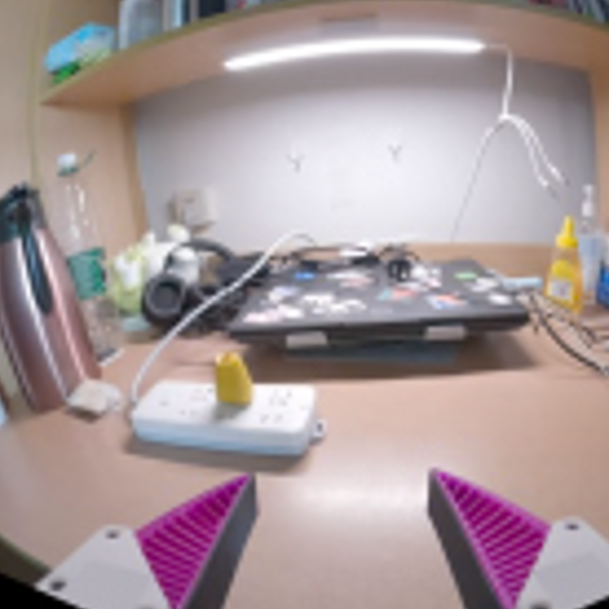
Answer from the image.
Prompt: Is the white power strip seen at <218, 412> or is the desk seen at <346, 500> the farther one from the camera?
Response: the white power strip

Prompt: From the camera's point of view, is the yellow charger seen at <231, 377> more than 0.1 meters away? Reply YES or NO.
Response: YES

Prompt: what is distance of the surface at <218, 37> to the camera
Response: 0.443 meters

Prompt: What is the distance between the camera and the surface at <372, 302>?
Response: 0.463 meters

